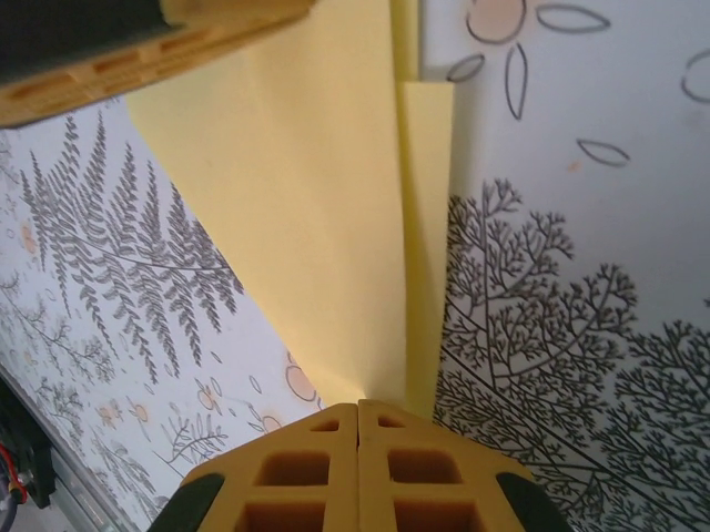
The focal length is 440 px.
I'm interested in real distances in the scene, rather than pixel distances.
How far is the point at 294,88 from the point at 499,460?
0.081 m

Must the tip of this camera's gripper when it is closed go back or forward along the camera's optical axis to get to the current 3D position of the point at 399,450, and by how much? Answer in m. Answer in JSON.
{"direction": "back", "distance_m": 0.022}

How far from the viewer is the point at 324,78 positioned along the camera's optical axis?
87 millimetres

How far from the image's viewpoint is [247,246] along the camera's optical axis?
0.117m

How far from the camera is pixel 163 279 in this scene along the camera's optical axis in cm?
15.0

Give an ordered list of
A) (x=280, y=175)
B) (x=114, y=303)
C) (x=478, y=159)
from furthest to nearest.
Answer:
(x=114, y=303), (x=280, y=175), (x=478, y=159)

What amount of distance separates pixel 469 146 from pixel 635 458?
61 millimetres

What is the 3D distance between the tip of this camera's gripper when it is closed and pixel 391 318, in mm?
24

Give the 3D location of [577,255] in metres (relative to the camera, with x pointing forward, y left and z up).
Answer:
(0.071, -0.036, 0.002)

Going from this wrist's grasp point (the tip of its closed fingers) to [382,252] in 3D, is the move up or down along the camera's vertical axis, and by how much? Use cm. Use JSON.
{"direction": "up", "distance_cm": 3.7}

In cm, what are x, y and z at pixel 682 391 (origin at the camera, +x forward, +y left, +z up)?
(6.7, -5.1, -2.0)

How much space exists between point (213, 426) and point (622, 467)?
0.420ft

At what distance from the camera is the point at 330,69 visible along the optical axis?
86mm

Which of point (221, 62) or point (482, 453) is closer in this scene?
point (482, 453)

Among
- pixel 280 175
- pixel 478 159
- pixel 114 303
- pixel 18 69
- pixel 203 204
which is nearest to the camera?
pixel 18 69

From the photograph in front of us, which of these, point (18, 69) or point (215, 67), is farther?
point (215, 67)

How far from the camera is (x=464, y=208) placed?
0.264 ft

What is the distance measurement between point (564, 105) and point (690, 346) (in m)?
0.041

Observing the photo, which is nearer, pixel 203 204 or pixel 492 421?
pixel 492 421

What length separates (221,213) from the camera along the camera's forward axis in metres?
0.120

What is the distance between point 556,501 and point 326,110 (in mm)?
90

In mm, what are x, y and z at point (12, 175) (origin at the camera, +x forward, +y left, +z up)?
(208, 165, 43)

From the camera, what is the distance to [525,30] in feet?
0.221

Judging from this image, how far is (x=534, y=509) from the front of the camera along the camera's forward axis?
0.056 metres

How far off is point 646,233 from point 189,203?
113 mm

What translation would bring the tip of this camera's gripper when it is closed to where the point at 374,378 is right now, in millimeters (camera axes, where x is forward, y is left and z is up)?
(7, -4, 8)

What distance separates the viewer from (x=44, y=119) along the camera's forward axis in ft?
0.287
